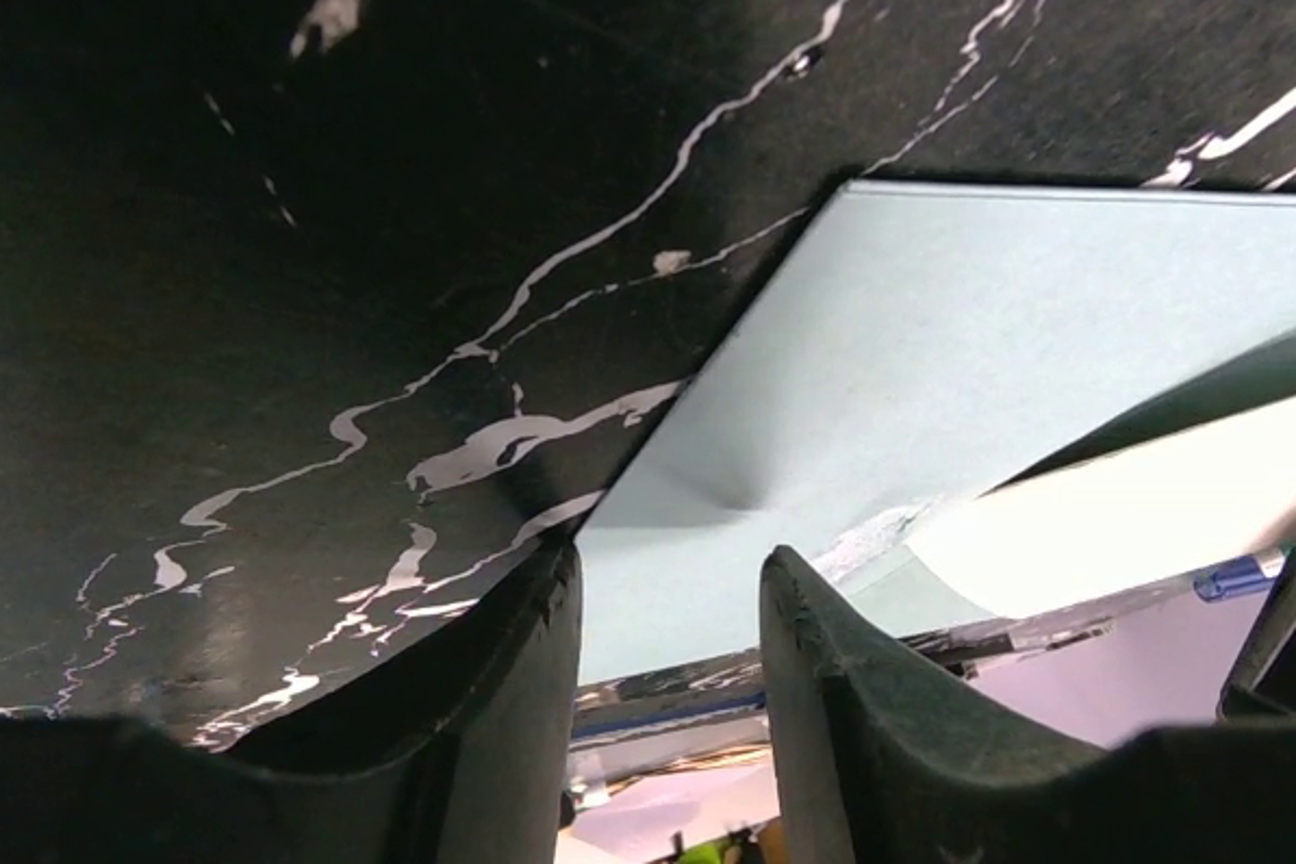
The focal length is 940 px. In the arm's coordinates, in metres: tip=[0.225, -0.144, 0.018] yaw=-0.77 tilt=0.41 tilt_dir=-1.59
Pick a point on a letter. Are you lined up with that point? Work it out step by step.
Letter: at (1253, 478)
Spot straight below the gripper: (657, 527)
Offset right in the picture: about 0.113 m
Offset up in the picture: about -0.020 m (measured parallel to the ground, though from here the point appears above the landing spot)
Picture right, in the arm's axes = (cos(yaw), sin(yaw)) = (cos(-0.77), sin(-0.77)) = (0.718, -0.696)
Picture up, in the arm's axes = (-sin(yaw), cos(yaw)) = (0.696, 0.718)
Move = offset right * picture right + offset up * picture up = 0.113 * (0.718, -0.696) + (-0.020) * (0.696, 0.718) = (0.067, -0.093) m
Target = tip + move = (0.225, -0.144) + (0.067, -0.093) = (0.292, -0.237) m
Length of the move = sqrt(0.067^2 + (-0.093)^2) = 0.115 m
Lined up (within 0.02 m)? 0.115 >= 0.02, so no
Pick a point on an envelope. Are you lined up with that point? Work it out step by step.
Envelope: at (993, 328)
Spot straight below the gripper: (657, 527)
Offset right in the picture: about 0.042 m
Offset up in the picture: about 0.045 m
Picture right, in the arm's axes = (cos(yaw), sin(yaw)) = (cos(-0.77), sin(-0.77)) = (0.718, -0.696)
Picture up, in the arm's axes = (-sin(yaw), cos(yaw)) = (0.696, 0.718)
Move = offset right * picture right + offset up * picture up = 0.042 * (0.718, -0.696) + 0.045 * (0.696, 0.718) = (0.061, 0.003) m
Target = tip + move = (0.225, -0.144) + (0.061, 0.003) = (0.286, -0.141) m
Length of the move = sqrt(0.061^2 + 0.003^2) = 0.061 m
Lined up (within 0.02 m)? 0.061 >= 0.02, so no
